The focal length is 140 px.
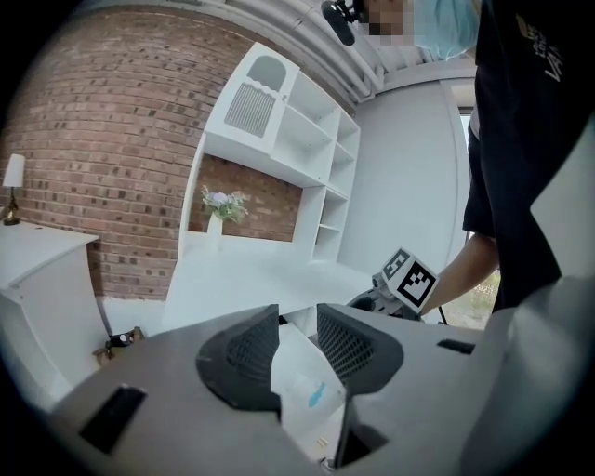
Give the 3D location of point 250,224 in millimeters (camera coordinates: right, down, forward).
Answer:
(-330, -86, 922)

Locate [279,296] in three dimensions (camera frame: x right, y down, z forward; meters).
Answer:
(-0.062, 0.185, 0.418)

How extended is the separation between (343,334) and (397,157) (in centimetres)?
150.1

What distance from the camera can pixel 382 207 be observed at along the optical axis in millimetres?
1122

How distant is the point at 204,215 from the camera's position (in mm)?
726

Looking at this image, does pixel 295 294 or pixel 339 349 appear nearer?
pixel 339 349

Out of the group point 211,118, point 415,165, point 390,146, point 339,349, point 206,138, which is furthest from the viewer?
point 390,146

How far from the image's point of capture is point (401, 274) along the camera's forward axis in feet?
0.556

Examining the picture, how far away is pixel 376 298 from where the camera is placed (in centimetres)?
22.5

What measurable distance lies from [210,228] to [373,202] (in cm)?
128.8

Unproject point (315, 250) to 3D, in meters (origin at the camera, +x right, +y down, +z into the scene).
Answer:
(0.143, 0.116, 1.206)

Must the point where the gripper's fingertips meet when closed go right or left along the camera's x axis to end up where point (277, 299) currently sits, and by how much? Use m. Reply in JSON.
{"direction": "left", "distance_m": 0.072}

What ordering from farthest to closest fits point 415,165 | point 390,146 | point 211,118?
point 390,146 → point 415,165 → point 211,118

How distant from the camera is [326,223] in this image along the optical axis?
1179 millimetres

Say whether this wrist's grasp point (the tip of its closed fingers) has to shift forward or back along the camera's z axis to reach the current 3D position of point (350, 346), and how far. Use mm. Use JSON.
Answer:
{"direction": "back", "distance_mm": 46}

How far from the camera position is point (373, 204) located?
3.916 ft

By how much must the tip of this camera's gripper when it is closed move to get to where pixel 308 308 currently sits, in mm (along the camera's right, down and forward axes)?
(21, 179, 318)

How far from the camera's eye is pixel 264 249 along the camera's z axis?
92.0cm

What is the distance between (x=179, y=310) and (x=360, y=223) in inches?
54.23

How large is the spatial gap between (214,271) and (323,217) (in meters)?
0.970

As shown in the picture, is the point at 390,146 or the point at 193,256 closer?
the point at 193,256

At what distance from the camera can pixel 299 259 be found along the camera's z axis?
0.912m

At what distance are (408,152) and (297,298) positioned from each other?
1450 mm

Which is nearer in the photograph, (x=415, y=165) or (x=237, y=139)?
(x=237, y=139)

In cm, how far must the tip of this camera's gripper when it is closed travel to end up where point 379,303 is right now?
17.5

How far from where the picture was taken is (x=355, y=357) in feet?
0.195

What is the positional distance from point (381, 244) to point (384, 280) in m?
1.047
